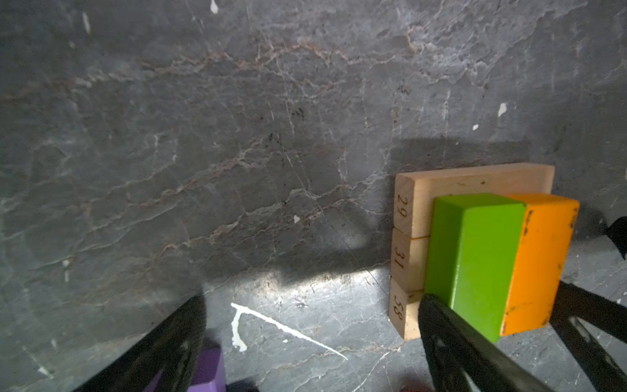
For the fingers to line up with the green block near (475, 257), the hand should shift 63 millimeters to the right.
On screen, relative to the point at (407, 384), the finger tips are higher.
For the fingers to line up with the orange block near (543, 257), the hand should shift 98 millimeters to the right.
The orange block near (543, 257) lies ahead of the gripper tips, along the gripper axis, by 8 millimeters.
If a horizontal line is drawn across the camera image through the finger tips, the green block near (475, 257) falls above it.
